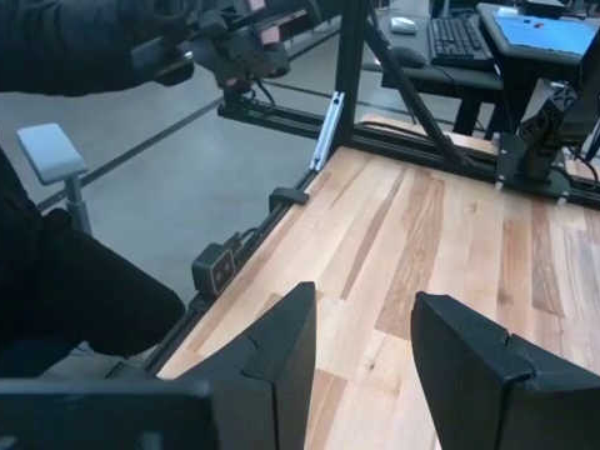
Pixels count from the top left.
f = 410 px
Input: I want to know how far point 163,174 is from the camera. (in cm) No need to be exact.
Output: Point 163,174 appears at a camera distance of 229 centimetres.
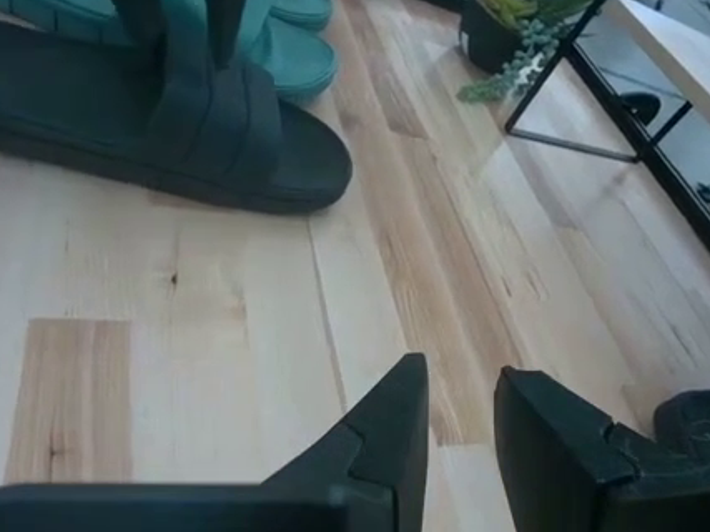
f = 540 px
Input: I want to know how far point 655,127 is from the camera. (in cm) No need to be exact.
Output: Point 655,127 appears at a camera distance of 64 centimetres.
